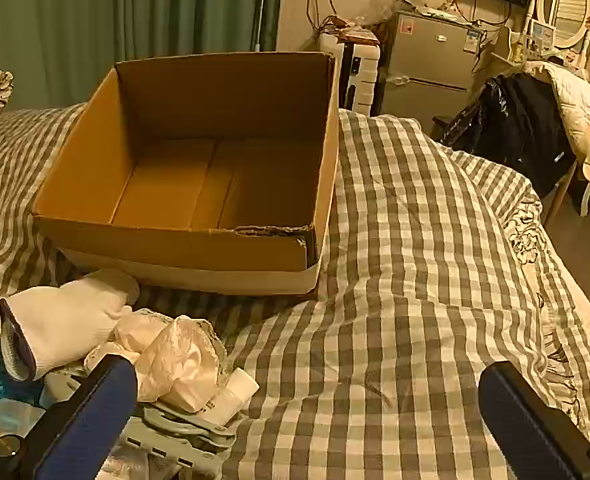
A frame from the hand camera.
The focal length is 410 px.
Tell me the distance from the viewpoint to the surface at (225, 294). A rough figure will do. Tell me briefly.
I'd say 310mm.
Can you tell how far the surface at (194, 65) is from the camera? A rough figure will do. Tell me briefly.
The camera is 342mm from the surface at (194, 65).
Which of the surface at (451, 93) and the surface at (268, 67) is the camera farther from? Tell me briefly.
The surface at (451, 93) is further away.
